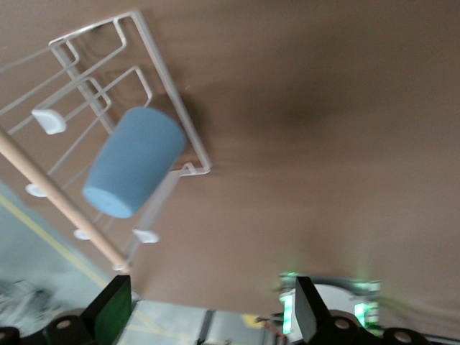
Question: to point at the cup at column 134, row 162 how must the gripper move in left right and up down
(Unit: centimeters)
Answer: left: 8.8cm, up: 6.5cm

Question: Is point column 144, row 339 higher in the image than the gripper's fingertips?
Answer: no

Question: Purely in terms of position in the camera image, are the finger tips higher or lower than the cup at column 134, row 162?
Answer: lower

